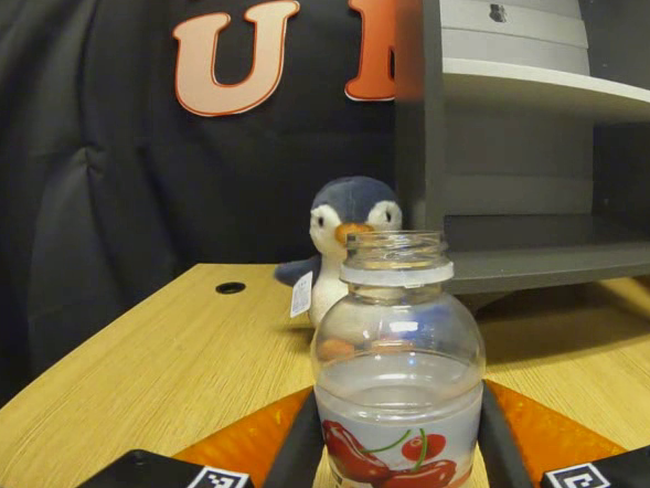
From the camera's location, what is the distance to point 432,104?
0.244 meters

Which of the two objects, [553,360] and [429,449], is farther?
[553,360]

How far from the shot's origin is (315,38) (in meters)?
0.634

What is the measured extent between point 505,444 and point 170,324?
19.74 inches

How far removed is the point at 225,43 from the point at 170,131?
0.259m

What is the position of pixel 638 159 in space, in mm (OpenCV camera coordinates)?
(446, -139, 347)

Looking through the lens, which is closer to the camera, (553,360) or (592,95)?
(592,95)

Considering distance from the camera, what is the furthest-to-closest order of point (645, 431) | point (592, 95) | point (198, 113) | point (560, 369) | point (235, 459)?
point (198, 113), point (560, 369), point (592, 95), point (645, 431), point (235, 459)

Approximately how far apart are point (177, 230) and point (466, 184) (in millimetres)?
650

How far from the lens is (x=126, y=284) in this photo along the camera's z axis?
809mm

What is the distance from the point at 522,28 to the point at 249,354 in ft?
2.364

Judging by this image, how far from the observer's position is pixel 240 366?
1.283ft

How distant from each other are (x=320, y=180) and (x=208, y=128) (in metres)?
0.289

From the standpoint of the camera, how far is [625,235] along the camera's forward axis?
0.335 meters

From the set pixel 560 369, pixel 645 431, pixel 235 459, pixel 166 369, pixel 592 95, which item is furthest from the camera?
pixel 166 369

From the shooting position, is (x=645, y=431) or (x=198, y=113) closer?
(x=645, y=431)

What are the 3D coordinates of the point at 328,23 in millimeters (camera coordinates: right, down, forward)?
(-19, -531, 622)

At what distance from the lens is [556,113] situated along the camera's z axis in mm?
401

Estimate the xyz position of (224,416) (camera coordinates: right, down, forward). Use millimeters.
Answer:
(-106, 189, 299)

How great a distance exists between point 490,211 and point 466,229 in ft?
0.377

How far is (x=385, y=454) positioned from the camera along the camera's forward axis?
0.324 ft

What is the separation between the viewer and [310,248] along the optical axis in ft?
2.508

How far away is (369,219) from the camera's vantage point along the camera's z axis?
1.127ft
